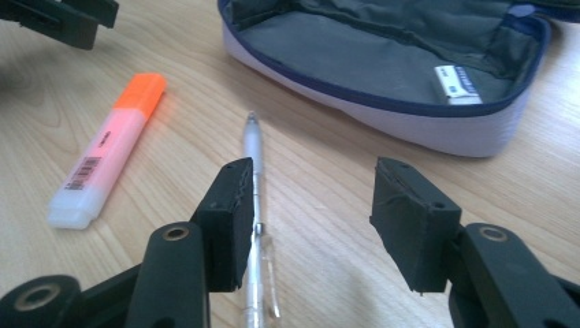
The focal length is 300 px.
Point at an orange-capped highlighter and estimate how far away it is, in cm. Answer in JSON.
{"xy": [77, 201], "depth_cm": 15.5}
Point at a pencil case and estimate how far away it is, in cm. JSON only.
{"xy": [423, 64], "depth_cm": 21.3}
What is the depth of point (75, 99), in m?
0.24
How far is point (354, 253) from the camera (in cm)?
14.0
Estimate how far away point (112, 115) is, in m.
0.19
